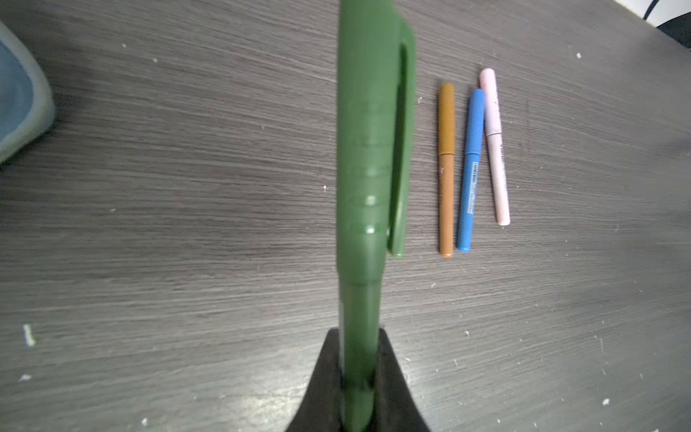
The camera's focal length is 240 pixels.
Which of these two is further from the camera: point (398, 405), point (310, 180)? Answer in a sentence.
That's point (310, 180).
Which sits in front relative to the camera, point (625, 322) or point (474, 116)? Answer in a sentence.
Point (474, 116) is nearer the lens.
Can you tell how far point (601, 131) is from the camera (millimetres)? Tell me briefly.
318 millimeters or so.
